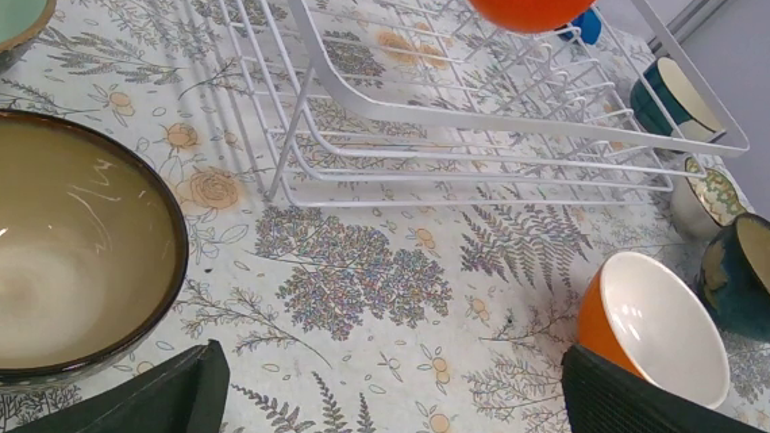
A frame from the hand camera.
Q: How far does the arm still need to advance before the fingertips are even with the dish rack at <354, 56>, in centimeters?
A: Roughly 35.4 centimeters.
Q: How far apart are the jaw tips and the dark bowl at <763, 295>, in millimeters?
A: Around 442 millimeters, I'd say.
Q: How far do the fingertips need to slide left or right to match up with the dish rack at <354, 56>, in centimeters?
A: It's 3.4 centimeters to the left.
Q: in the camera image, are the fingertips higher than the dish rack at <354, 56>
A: No.
